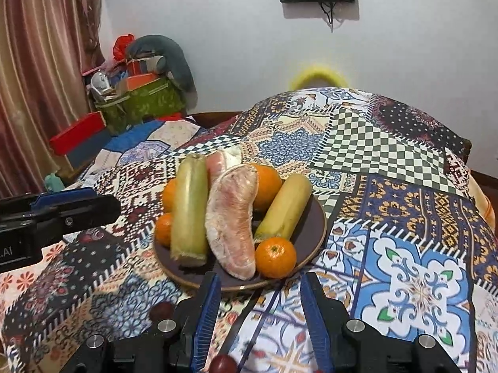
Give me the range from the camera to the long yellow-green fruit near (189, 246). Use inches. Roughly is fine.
about 8 inches
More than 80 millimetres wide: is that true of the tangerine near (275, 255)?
no
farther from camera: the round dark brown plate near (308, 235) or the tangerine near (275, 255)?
the round dark brown plate
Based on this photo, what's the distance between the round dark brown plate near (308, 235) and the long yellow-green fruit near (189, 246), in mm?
about 115 millimetres
